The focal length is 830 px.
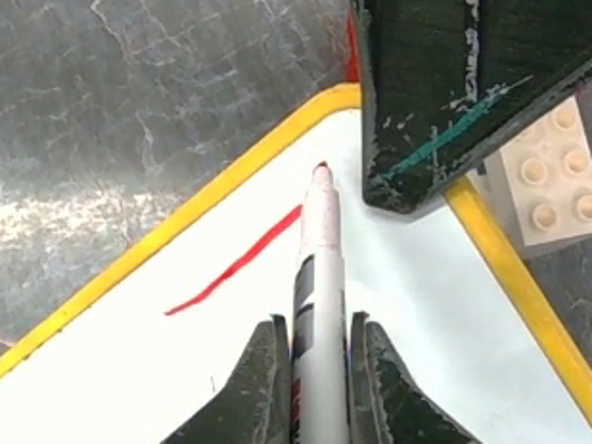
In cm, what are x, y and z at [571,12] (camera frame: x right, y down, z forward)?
(4.9, -3.7, 14.6)

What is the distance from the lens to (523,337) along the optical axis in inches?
7.33

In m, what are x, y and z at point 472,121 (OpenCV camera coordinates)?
(0.036, -0.020, 0.167)

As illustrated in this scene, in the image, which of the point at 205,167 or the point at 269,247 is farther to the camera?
the point at 205,167

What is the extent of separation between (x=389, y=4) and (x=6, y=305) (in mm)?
230

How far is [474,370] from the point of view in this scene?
19.5 centimetres

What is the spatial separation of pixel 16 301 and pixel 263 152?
6.53 inches

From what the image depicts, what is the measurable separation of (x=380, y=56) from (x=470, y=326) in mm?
67

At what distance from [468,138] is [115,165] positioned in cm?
20.9

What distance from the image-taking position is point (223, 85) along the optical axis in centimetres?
35.7

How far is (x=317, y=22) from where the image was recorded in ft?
1.198

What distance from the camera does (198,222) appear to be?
229 millimetres

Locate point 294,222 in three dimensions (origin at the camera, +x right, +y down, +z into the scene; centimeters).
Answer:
(0.0, 0.0, 21.2)

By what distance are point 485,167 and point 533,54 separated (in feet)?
0.467

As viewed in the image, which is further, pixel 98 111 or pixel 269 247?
pixel 98 111

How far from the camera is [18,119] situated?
348mm

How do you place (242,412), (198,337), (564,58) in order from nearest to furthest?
(242,412) < (564,58) < (198,337)

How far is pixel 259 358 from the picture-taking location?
0.121 metres

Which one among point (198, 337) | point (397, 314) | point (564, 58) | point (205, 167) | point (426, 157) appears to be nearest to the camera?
point (564, 58)

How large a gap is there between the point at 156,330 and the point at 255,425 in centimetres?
15.6

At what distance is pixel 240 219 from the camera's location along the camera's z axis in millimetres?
221

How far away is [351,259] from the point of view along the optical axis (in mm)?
205

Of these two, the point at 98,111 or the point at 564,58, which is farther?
the point at 98,111
